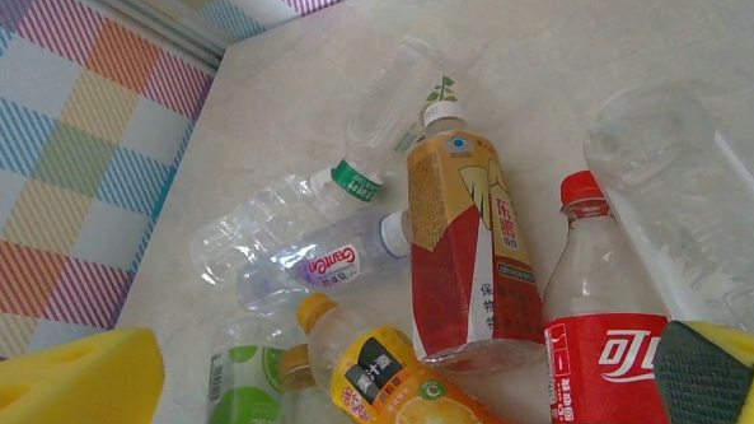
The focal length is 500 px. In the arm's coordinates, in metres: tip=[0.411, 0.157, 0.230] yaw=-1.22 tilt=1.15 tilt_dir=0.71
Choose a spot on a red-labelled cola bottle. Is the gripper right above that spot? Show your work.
Red-labelled cola bottle: at (610, 353)
Going straight down, the gripper lands at: (653, 417)
Gap right in the picture ≈ -0.010 m
Gap up in the picture ≈ 0.025 m
Picture right, in the arm's axes = (cos(yaw), sin(yaw)) = (cos(-1.22), sin(-1.22)) = (0.344, -0.939)
Picture up, in the arm's axes = (-sin(yaw), cos(yaw)) = (0.939, 0.344)
Move = gap right × picture right + gap up × picture up = -0.010 × (0.344, -0.939) + 0.025 × (0.939, 0.344) = (0.020, 0.018) m
Goal = tip + move = (0.411, 0.157) + (0.020, 0.018) = (0.431, 0.175) m
Length of the move = √(0.020² + 0.018²) = 0.027 m
Lined up (within 0.02 m)? 0.027 ≥ 0.02, so no
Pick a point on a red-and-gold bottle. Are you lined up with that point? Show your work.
Red-and-gold bottle: at (464, 251)
Going straight down, the gripper lands at: (653, 417)
Gap right in the picture ≈ -0.076 m
Gap up in the picture ≈ 0.087 m
Picture right, in the arm's axes = (cos(yaw), sin(yaw)) = (cos(-1.22), sin(-1.22)) = (0.344, -0.939)
Picture up, in the arm's axes = (-sin(yaw), cos(yaw)) = (0.939, 0.344)
Move = gap right × picture right + gap up × picture up = -0.076 × (0.344, -0.939) + 0.087 × (0.939, 0.344) = (0.056, 0.101) m
Goal = tip + move = (0.411, 0.157) + (0.056, 0.101) = (0.467, 0.258) m
Length of the move = √(0.056² + 0.101²) = 0.115 m
Lined up (within 0.02 m)? 0.115 ≥ 0.02, so no
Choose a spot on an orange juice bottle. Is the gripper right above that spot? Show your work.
Orange juice bottle: at (407, 404)
Going straight down, the gripper lands at: (653, 417)
Gap right in the picture ≈ -0.125 m
Gap up in the picture ≈ 0.015 m
Picture right, in the arm's axes = (cos(yaw), sin(yaw)) = (cos(-1.22), sin(-1.22)) = (0.344, -0.939)
Picture up, in the arm's axes = (-sin(yaw), cos(yaw)) = (0.939, 0.344)
Move = gap right × picture right + gap up × picture up = -0.125 × (0.344, -0.939) + 0.015 × (0.939, 0.344) = (-0.029, 0.123) m
Goal = tip + move = (0.411, 0.157) + (-0.029, 0.123) = (0.382, 0.280) m
Length of the move = √((-0.029)² + 0.123²) = 0.126 m
Lined up (within 0.02 m)? 0.126 ≥ 0.02, so no
